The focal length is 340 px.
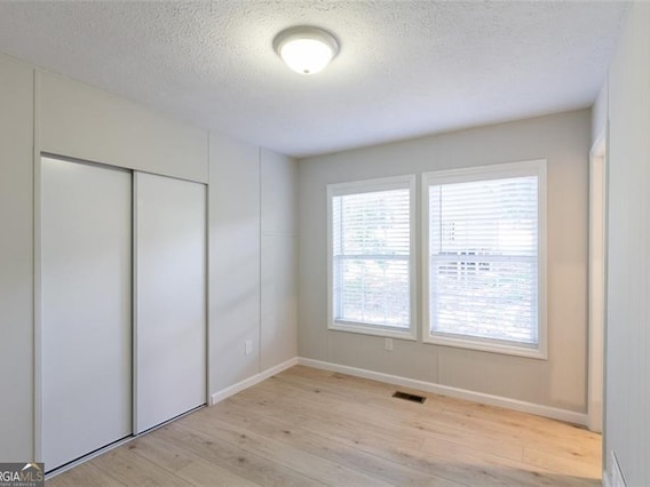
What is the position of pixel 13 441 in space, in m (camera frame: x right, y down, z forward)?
(-1.79, 1.14, 2.00)

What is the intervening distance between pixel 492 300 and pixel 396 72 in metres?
2.14

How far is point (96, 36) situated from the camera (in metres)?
1.79

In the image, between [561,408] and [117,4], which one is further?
[561,408]

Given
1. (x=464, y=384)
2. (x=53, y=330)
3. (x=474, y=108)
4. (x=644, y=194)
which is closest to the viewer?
(x=644, y=194)

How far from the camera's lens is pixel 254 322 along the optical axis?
12.0ft

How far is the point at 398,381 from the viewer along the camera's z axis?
3.50m

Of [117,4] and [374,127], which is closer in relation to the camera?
[117,4]

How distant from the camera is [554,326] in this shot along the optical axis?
275 cm

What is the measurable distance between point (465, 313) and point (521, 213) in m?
1.05

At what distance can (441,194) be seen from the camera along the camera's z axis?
3.28 metres

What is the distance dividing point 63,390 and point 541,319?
359cm

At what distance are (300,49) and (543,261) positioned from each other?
8.24ft

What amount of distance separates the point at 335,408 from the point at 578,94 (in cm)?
317

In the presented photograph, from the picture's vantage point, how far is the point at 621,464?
5.24 feet

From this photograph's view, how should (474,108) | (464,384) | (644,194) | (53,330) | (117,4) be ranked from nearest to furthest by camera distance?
(644,194) → (117,4) → (53,330) → (474,108) → (464,384)

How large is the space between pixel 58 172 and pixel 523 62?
118 inches

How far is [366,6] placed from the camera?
1530 mm

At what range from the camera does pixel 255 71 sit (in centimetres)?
212

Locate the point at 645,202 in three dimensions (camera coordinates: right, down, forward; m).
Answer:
(1.26, -0.16, 1.27)

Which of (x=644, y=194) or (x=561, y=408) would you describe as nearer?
(x=644, y=194)

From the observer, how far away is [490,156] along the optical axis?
301 cm

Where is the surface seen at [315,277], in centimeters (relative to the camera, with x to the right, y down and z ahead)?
(-11, 41, 411)
